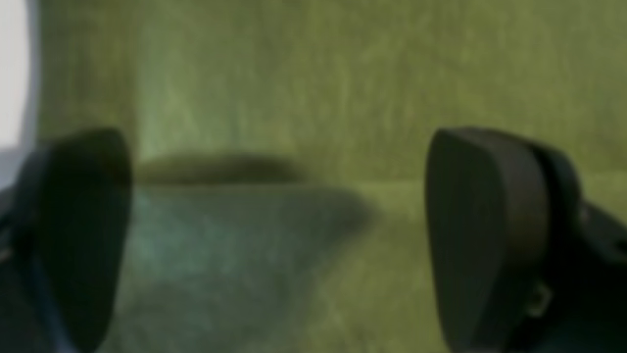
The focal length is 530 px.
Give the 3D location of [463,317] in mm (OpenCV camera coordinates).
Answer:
(24, 23, 85)

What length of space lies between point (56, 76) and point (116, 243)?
47mm

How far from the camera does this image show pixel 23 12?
12.0cm

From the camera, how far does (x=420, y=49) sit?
6.03 inches

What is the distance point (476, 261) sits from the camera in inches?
3.24

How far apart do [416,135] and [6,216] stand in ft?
0.351

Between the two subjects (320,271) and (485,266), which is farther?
(320,271)

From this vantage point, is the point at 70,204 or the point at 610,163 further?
the point at 610,163

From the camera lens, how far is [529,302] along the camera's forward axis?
0.258 feet

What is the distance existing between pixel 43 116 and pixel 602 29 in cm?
16.6

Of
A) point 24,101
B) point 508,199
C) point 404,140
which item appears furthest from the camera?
point 404,140

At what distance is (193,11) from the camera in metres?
0.133

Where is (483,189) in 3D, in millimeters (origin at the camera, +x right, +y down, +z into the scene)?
(26, 2, 82)

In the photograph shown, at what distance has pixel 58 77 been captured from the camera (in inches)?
4.79

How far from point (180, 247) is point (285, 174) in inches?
1.28

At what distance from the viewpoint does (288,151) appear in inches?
5.48

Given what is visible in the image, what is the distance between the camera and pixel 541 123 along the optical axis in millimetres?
166

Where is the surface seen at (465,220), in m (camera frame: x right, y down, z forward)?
(0.025, 0.007, 0.087)

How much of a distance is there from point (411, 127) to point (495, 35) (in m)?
0.040

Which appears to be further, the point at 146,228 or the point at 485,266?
the point at 146,228

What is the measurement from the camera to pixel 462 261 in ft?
0.286

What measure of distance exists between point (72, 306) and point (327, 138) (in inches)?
3.16

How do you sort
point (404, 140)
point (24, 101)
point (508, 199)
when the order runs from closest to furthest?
point (508, 199)
point (24, 101)
point (404, 140)
